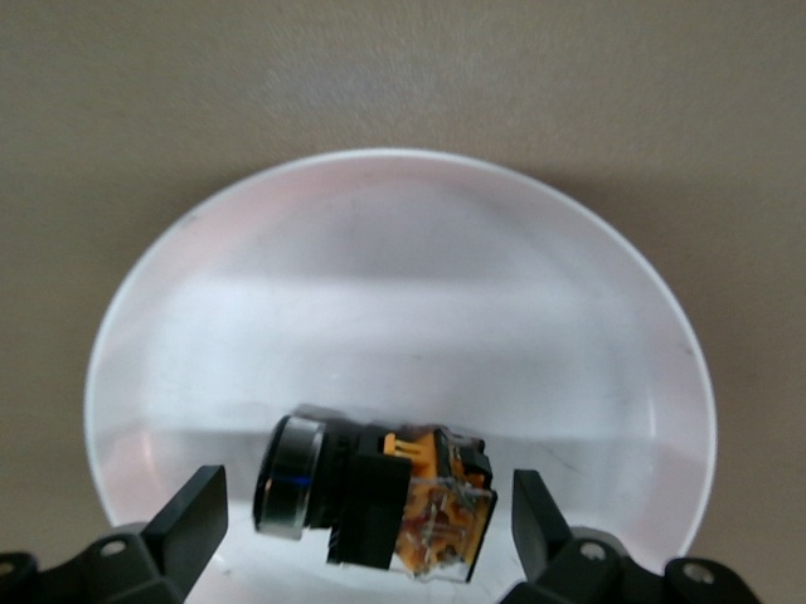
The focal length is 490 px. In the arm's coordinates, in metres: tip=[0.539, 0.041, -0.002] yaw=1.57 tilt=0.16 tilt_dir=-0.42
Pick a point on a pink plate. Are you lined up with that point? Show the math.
Pink plate: at (189, 327)
Spot straight below the gripper: (373, 481)
Error right in the picture ≈ -0.056 m
Error up in the picture ≈ 0.055 m
Picture right, in the arm's axes = (cos(yaw), sin(yaw)) = (cos(1.57), sin(1.57)) = (0.001, 1.000)
Picture up, in the arm's axes = (-sin(yaw), cos(yaw)) = (-1.000, 0.001)
Move = error right × picture right + error up × picture up = -0.056 × (0.001, 1.000) + 0.055 × (-1.000, 0.001) = (-0.055, -0.056) m
Target = tip + move = (0.539, 0.041) + (-0.055, -0.056) = (0.484, -0.015) m
Length of the move = √((-0.055)² + (-0.056)²) = 0.078 m
Lined up (within 0.02 m)? 0.078 ≥ 0.02, so no
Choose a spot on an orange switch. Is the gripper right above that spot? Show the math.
Orange switch: at (378, 510)
Spot straight below the gripper: (373, 481)
Error right in the picture ≈ 0.004 m
Error up in the picture ≈ 0.010 m (measured parallel to the ground, though from here the point appears below the landing spot)
Picture right, in the arm's axes = (cos(yaw), sin(yaw)) = (cos(1.57), sin(1.57)) = (0.001, 1.000)
Picture up, in the arm's axes = (-sin(yaw), cos(yaw)) = (-1.000, 0.001)
Move = error right × picture right + error up × picture up = 0.004 × (0.001, 1.000) + 0.010 × (-1.000, 0.001) = (-0.010, 0.004) m
Target = tip + move = (0.539, 0.041) + (-0.010, 0.004) = (0.529, 0.045) m
Length of the move = √((-0.010)² + 0.004²) = 0.011 m
Lined up (within 0.02 m)? 0.011 < 0.02, so yes
